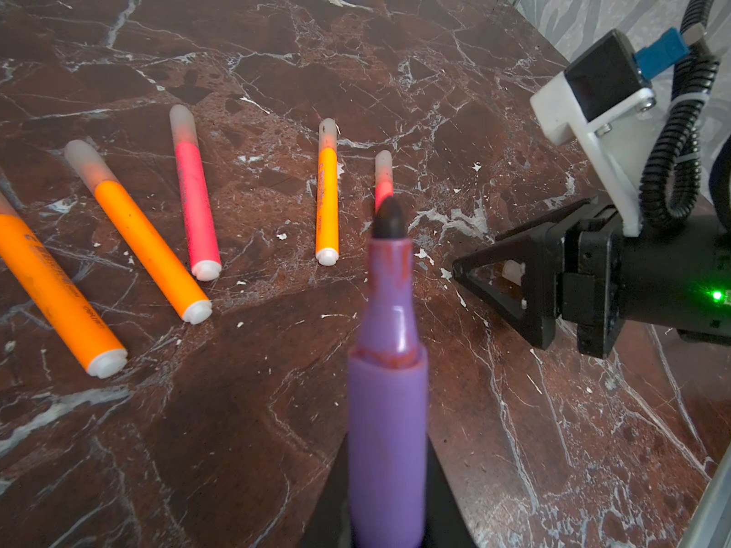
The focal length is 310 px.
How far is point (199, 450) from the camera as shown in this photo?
0.512ft

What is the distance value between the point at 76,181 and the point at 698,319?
0.353m

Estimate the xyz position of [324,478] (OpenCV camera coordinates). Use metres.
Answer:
(-0.020, 0.098, 0.161)

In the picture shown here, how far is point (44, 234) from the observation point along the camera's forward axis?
7.33 inches

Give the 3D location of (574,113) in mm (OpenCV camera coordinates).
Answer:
(110, -79, 153)

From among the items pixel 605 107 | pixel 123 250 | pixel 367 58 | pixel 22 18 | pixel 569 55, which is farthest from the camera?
pixel 569 55

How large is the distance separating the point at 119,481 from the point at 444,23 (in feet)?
1.980

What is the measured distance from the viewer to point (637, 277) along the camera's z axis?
0.488 ft

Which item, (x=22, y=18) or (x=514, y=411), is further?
(x=22, y=18)

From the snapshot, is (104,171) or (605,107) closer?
(605,107)

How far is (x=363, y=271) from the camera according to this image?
8.87 inches

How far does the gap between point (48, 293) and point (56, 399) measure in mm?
47

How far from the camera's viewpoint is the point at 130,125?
235 mm

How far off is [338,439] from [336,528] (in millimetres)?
116

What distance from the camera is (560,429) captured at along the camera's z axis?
20.3 cm

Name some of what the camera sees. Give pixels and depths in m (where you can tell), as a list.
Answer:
- purple pen (387, 417)
- loose pale pen cap (514, 273)
- translucent pen cap (183, 121): 0.232 m

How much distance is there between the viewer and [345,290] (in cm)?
21.5

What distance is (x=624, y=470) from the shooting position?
0.200 m
